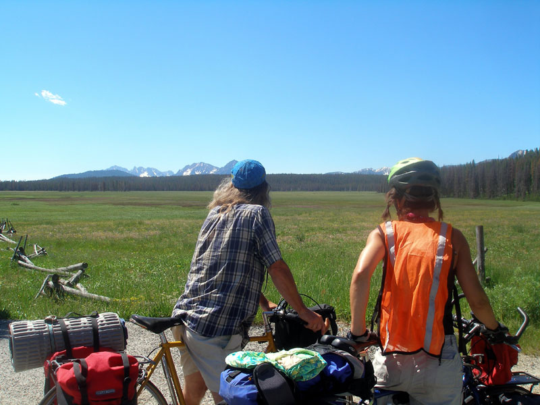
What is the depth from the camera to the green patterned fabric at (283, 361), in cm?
163.5
